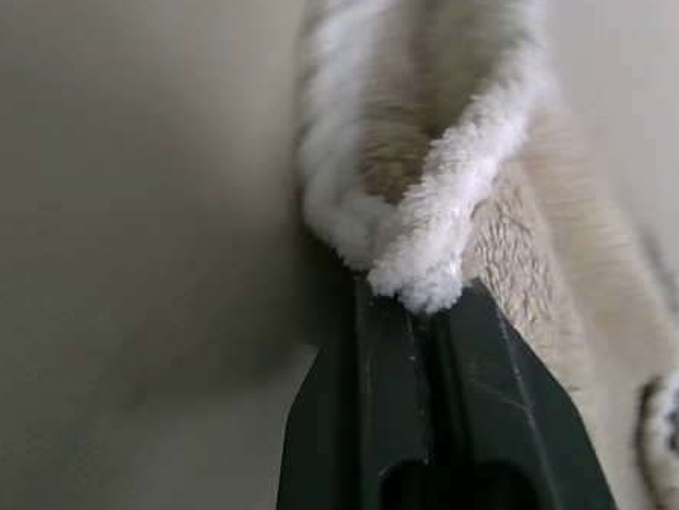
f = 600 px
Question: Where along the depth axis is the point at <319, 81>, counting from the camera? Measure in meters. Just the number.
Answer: 0.088

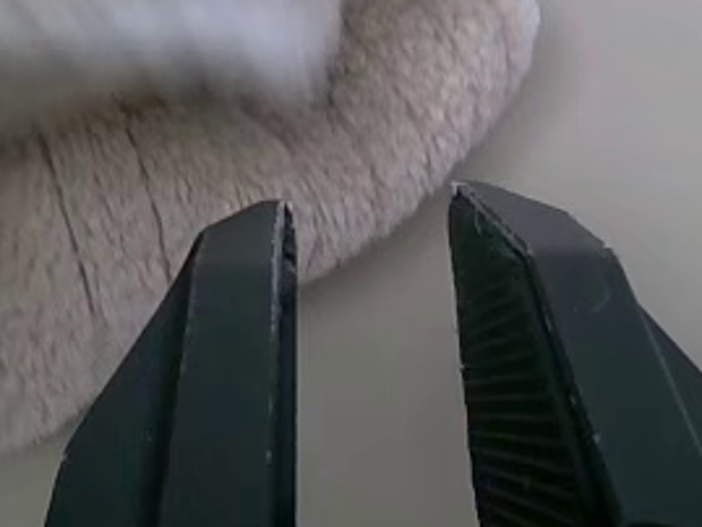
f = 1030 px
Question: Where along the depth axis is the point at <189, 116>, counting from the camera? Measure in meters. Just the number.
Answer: 0.120

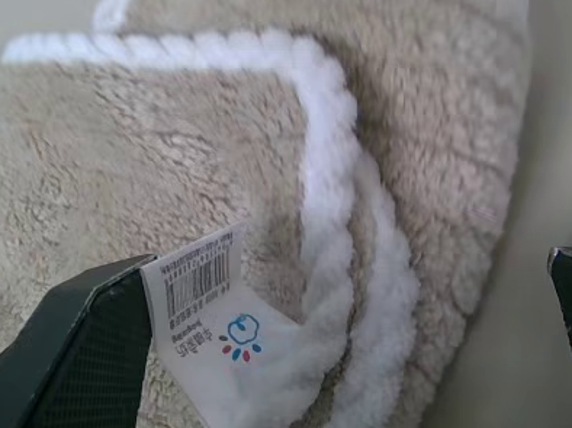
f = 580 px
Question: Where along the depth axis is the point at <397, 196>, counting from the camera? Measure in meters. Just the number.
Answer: 0.096

